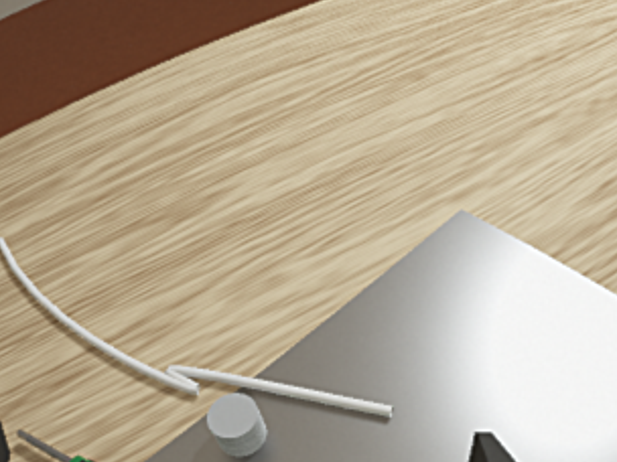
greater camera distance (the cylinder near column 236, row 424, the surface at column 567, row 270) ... the surface at column 567, row 270
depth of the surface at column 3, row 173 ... 68.0 cm
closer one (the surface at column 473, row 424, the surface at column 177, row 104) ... the surface at column 473, row 424
